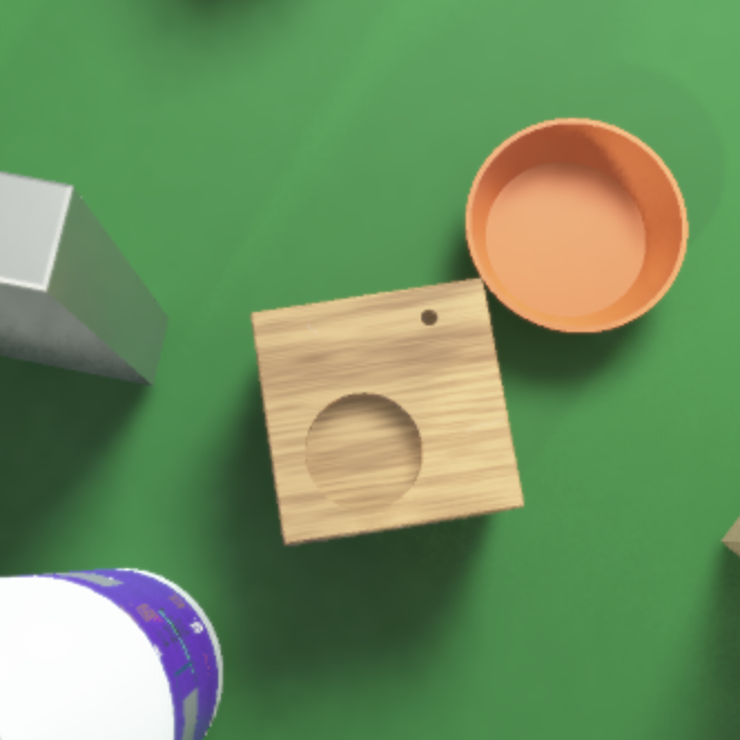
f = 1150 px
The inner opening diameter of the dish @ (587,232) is 3 inches.
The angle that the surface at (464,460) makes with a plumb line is 90 degrees.
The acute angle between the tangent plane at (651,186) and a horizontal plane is 69 degrees.
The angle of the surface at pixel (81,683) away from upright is 28 degrees.
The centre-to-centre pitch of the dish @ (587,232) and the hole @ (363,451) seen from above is 4 inches.
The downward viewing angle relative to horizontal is 81 degrees.
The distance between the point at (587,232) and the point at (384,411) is 4 inches.
